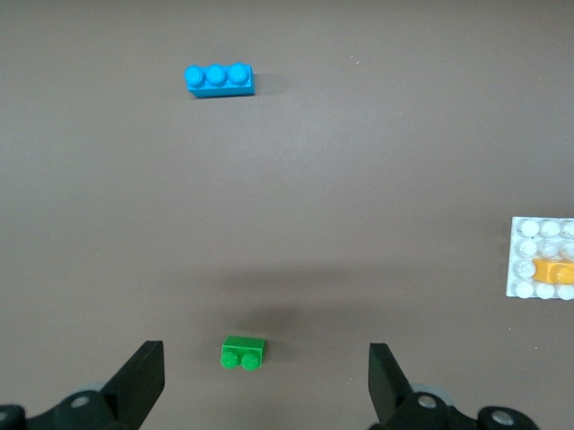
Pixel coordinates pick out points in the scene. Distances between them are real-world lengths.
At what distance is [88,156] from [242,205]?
0.263 m

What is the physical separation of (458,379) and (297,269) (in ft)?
1.055

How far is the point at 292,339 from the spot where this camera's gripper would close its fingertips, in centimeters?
42.7

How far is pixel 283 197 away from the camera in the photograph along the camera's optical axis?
0.551 metres

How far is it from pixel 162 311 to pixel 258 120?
0.349 metres

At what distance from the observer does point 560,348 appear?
0.555 metres

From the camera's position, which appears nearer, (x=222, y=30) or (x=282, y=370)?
(x=222, y=30)

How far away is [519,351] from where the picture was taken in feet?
1.830

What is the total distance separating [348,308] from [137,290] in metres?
0.348

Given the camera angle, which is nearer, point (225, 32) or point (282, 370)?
point (225, 32)

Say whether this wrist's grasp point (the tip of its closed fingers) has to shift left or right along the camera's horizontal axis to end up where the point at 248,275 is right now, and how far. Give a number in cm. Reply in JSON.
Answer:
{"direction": "left", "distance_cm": 5.6}

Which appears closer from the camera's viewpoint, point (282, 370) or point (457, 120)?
point (457, 120)

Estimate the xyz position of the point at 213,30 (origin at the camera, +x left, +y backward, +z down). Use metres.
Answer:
(0.119, -0.535, -0.292)

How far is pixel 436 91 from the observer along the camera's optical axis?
52.9 cm

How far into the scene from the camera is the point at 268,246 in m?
0.559

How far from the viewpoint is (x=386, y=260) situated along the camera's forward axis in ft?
1.814

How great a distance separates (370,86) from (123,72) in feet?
1.276

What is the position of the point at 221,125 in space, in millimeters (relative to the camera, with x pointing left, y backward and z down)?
(108, -546, -147)

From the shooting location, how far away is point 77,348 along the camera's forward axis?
1.918ft

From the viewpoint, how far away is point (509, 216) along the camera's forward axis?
54.2 centimetres

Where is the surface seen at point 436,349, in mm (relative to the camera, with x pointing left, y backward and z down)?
(-238, -562, 213)

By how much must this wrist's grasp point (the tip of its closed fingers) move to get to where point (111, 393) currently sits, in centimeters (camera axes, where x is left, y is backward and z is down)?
(4.8, 5.1, -0.5)

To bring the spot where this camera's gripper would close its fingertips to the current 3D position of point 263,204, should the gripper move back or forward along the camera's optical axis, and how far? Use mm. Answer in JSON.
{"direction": "forward", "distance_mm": 389}

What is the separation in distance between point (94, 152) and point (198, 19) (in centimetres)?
26.8

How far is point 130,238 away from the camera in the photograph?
22.28 inches
